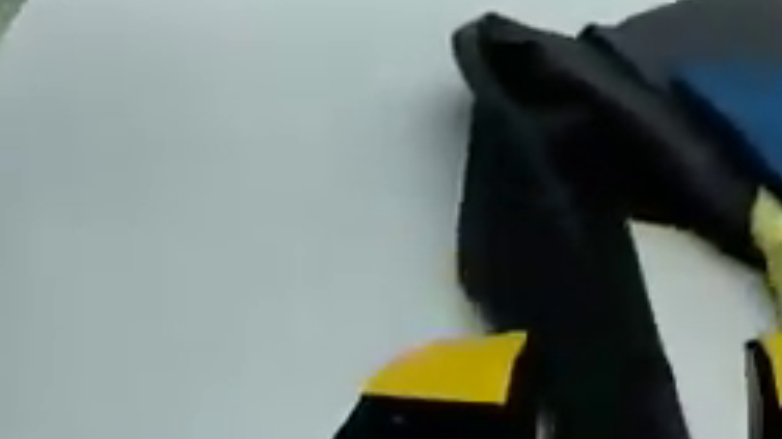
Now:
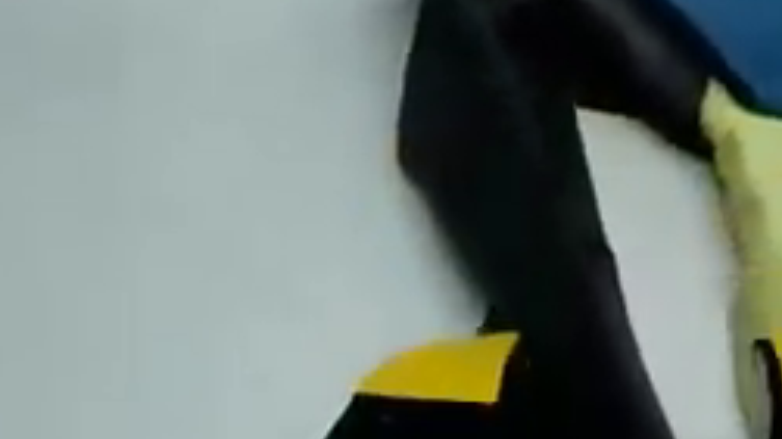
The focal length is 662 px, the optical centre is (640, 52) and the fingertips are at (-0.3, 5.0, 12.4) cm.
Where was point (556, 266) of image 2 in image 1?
[612, 377]
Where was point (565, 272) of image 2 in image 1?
[621, 383]
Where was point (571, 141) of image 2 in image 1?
[625, 256]
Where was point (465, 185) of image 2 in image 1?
[518, 300]
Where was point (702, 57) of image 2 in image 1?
[750, 164]
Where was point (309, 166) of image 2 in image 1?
[366, 282]
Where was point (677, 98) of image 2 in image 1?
[728, 208]
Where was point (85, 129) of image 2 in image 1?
[136, 238]
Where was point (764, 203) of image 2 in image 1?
out of view
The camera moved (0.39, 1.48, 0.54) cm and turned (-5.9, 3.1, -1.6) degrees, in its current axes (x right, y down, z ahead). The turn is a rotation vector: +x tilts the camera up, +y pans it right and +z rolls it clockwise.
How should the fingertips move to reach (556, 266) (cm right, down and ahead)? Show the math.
Match in image 1: (612, 377)
Lens distortion: too large to triangulate
Depth ≈ 13.8 cm
Right of the camera ≈ -1.8 cm
Down from the camera ≈ 4.7 cm
Offset = (right, down, depth) - fingertips = (-1.8, 4.7, 13.8) - (-0.3, 5.0, 12.4) = (-1.5, -0.3, 1.4) cm
Between the fingers? maybe
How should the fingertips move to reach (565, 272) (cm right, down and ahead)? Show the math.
Match in image 1: (621, 383)
Lens distortion: too large to triangulate
Depth ≈ 13.7 cm
Right of the camera ≈ -1.6 cm
Down from the camera ≈ 4.8 cm
Offset = (right, down, depth) - fingertips = (-1.6, 4.8, 13.7) - (-0.3, 5.0, 12.4) = (-1.3, -0.2, 1.3) cm
Between the fingers? maybe
